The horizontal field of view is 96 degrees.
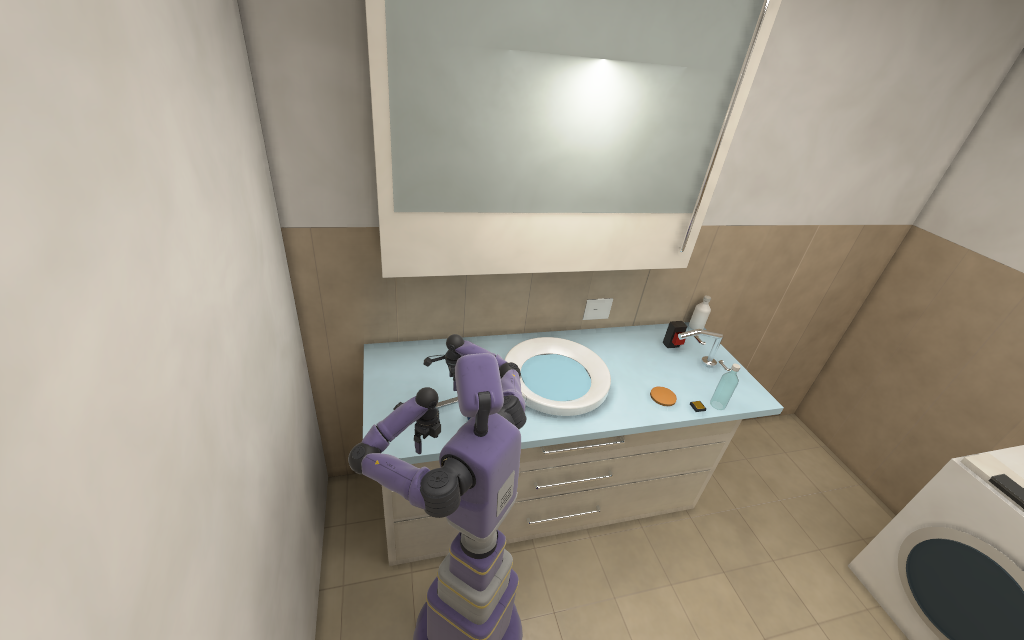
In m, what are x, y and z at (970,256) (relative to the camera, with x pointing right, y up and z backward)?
(2.255, 0.312, -2.267)

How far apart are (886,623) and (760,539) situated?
22.93 inches

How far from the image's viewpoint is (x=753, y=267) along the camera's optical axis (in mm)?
2396

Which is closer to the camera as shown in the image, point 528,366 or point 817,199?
point 528,366

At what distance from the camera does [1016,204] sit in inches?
82.38

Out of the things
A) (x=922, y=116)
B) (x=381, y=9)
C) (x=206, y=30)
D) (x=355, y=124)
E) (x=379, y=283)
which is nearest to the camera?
(x=206, y=30)

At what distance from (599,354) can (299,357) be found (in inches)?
52.05

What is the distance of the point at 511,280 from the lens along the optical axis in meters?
2.071

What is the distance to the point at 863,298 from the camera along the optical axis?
9.076ft

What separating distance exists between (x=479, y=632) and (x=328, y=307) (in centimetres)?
132.6

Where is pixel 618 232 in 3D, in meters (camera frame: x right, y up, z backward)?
(0.417, 0.342, -1.804)

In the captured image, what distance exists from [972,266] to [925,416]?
82.1 cm

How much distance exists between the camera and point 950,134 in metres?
2.217

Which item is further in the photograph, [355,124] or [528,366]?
[528,366]

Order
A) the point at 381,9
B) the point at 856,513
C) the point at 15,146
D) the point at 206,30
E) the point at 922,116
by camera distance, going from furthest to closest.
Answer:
1. the point at 856,513
2. the point at 922,116
3. the point at 381,9
4. the point at 206,30
5. the point at 15,146

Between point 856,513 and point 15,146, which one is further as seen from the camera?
point 856,513

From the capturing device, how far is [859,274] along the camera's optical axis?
8.639 ft

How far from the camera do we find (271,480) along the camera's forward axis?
1367 mm

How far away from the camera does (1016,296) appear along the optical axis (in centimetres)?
211.1

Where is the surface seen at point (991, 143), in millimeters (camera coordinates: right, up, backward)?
(2252, 829, -2165)

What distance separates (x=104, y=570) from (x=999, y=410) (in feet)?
10.695

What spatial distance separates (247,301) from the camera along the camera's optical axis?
123.6 centimetres

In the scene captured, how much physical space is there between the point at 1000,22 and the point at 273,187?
9.884 ft
